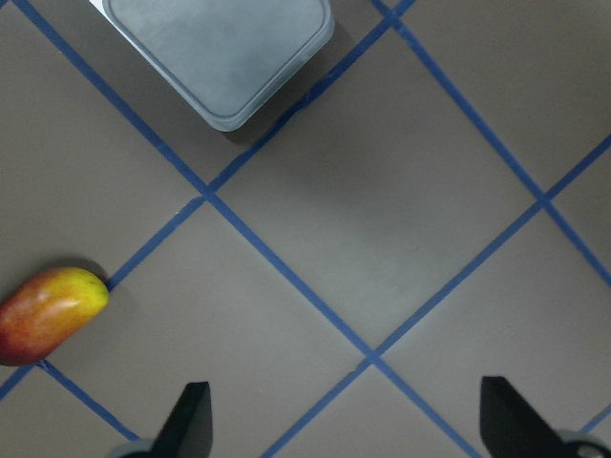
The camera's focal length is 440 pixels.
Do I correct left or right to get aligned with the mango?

left

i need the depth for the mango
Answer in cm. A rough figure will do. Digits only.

39

